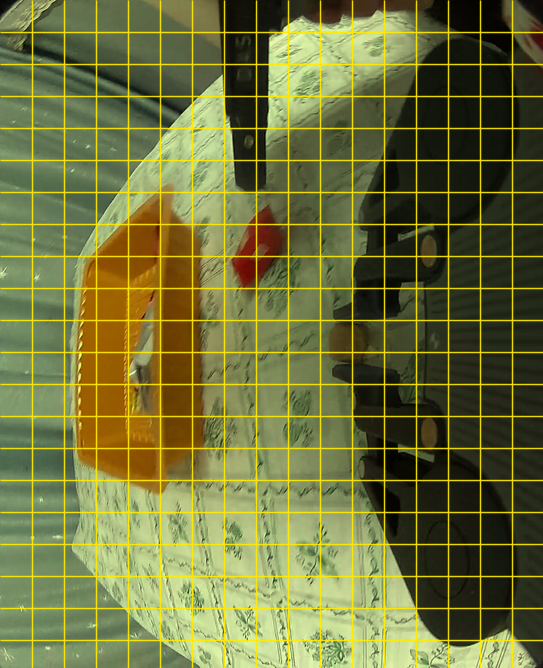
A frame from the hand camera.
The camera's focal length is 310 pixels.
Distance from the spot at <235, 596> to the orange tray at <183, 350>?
0.238m
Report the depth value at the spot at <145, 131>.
1.056m
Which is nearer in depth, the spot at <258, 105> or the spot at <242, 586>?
The spot at <258, 105>
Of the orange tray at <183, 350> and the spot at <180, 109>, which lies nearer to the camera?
The orange tray at <183, 350>
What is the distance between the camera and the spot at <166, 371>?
0.238m
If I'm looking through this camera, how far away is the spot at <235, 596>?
0.217m
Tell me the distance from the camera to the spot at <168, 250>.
0.257m
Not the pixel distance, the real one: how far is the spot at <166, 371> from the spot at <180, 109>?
1.405m
